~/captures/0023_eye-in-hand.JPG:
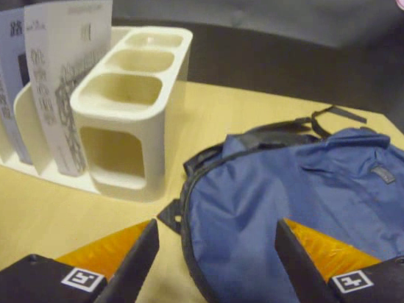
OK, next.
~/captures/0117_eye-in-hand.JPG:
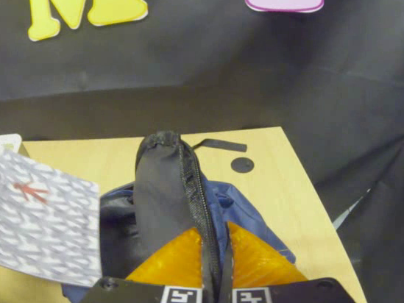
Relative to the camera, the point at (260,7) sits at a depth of 421 mm.
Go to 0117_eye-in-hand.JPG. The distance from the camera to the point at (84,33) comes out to 479 mm.
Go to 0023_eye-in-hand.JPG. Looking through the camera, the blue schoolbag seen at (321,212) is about 273 mm away.
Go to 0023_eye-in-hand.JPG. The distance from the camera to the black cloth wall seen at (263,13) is 523 mm.
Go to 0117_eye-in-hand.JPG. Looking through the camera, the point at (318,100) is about 573 mm away.
